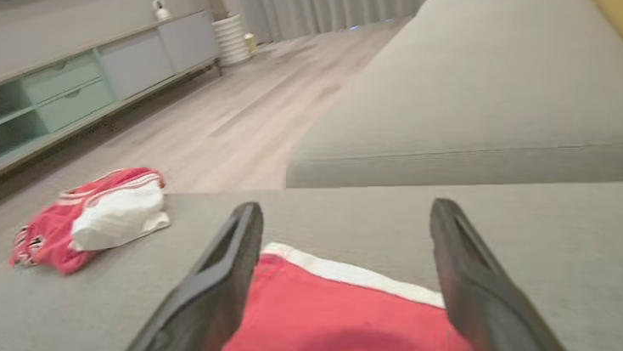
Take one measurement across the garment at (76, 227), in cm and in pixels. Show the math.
Physical span: about 21.4 cm
Opposite edges: (10, 261), (164, 183)
Span in the image = sqrt((164 - 10)^2 + (261 - 183)^2) = 173 px
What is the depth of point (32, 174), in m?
2.18
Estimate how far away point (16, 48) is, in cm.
227.1
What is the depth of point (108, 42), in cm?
238.4
